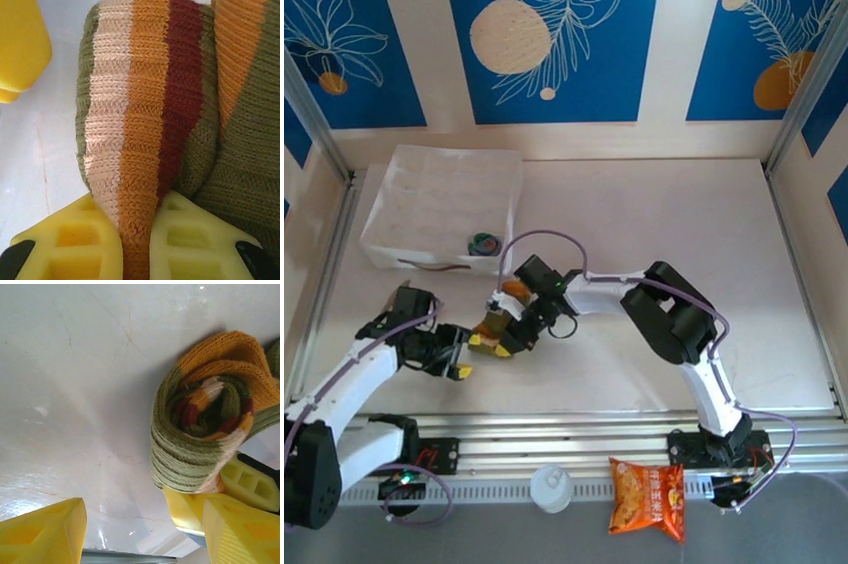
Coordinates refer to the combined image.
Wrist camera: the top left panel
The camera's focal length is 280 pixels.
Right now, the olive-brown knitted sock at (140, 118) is 38 millimeters from the gripper tips.
